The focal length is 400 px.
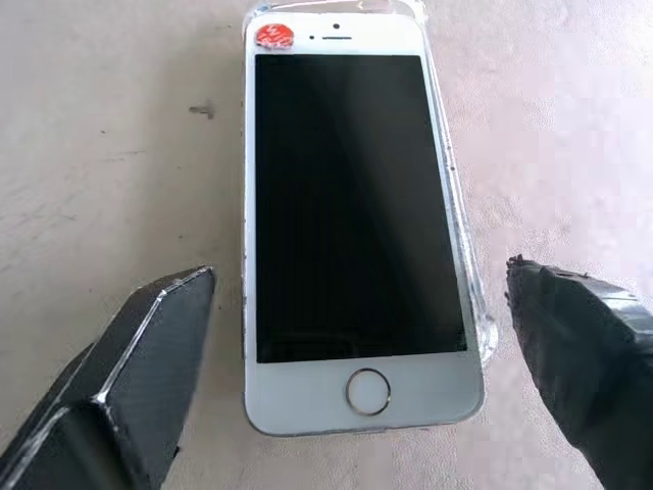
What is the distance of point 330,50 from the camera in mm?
123

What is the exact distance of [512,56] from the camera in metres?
0.144

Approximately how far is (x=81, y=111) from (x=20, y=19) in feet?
0.154

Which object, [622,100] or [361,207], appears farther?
[622,100]

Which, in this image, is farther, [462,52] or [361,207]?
[462,52]

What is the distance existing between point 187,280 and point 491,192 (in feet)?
0.312

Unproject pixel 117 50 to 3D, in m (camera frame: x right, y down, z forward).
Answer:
(-0.071, -0.068, 0.138)

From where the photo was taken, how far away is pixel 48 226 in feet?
0.381

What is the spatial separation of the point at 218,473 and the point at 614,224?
13.4cm

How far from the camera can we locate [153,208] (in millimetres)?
119

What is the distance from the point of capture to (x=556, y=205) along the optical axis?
0.126 meters

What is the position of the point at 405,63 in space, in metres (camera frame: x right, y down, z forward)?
(0.025, -0.056, 0.123)

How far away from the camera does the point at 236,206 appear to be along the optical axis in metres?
0.121

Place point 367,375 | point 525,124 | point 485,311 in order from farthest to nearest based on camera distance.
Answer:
point 525,124 → point 485,311 → point 367,375

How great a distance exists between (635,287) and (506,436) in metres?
0.061

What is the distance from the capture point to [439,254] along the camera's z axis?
105 millimetres

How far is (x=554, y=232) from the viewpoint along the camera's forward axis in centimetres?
12.3
